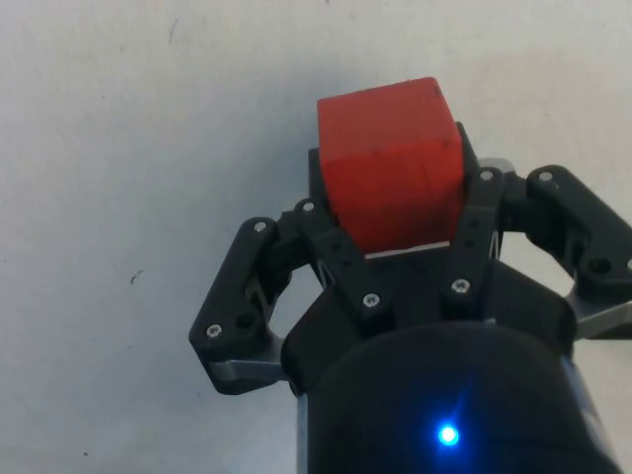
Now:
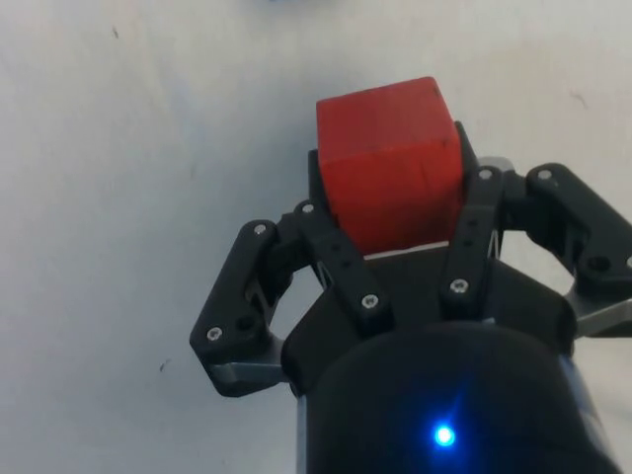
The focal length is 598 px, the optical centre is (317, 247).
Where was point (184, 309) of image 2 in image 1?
[159, 210]
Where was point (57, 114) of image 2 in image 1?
out of view
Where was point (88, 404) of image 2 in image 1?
[49, 320]
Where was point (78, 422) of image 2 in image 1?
[38, 341]
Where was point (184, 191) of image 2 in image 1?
[161, 59]
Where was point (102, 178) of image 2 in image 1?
[66, 37]
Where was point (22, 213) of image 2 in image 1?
out of view
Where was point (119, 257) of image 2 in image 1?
[86, 140]
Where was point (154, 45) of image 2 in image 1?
out of view
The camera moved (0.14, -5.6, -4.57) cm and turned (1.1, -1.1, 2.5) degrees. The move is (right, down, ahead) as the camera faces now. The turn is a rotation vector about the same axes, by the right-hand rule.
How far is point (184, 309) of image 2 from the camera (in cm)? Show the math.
Same point in image 1: (159, 210)
Lens distortion: small
With the camera's turn undone = (159, 210) rotated by (-1.1, 1.1, -2.5) degrees = (170, 228)
Disparity in y = 228 - 309 = -81 px
Pixels from centre = 228 - 247 = -19 px
Depth = (focal length * move down - pixels from centre * move ahead) / disparity = (598 * (-5.6) - (-19) * (-4.57)) / (-81) = (-3348.8 - 86.83) / (-81) = -3435.63 / (-81) = 42.4 cm
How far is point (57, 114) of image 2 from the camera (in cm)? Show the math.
Same point in image 1: out of view, so can't triangulate
Depth by eye ~ 34.3 cm
